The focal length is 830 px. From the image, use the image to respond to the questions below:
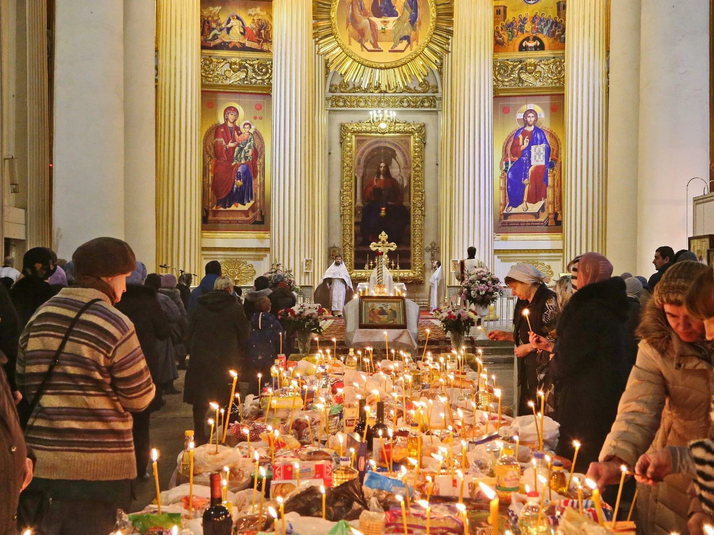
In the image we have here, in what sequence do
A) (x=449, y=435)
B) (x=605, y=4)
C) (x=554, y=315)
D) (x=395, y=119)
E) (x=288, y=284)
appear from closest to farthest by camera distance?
(x=449, y=435)
(x=554, y=315)
(x=288, y=284)
(x=605, y=4)
(x=395, y=119)

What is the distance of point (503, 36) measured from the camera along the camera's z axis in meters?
20.9

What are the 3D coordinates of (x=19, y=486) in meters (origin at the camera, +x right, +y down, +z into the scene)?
(-1.08, 0.71, 2.69)

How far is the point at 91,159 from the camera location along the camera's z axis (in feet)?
37.0

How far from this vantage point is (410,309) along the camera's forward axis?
13154 millimetres

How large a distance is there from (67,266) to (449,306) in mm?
6199

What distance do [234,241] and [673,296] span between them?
60.0 ft

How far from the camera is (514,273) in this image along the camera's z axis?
6.29 meters

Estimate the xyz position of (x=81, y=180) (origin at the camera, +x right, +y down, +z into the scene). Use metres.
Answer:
(-3.71, -1.18, 11.31)

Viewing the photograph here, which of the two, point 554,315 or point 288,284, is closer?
point 554,315

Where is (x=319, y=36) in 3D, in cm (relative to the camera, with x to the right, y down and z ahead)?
(-93, -587, 2108)

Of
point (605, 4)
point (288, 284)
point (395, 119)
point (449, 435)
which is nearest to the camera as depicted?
point (449, 435)

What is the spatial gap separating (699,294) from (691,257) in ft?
15.8

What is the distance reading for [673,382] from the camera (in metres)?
3.19

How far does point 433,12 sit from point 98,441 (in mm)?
19321

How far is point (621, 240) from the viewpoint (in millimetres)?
13561

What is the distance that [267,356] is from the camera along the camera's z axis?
770 centimetres

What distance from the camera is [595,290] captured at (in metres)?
4.32

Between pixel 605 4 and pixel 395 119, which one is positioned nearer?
pixel 605 4

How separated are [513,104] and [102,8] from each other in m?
12.1

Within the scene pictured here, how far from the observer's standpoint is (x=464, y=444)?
3.72 m

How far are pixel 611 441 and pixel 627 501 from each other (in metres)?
0.73
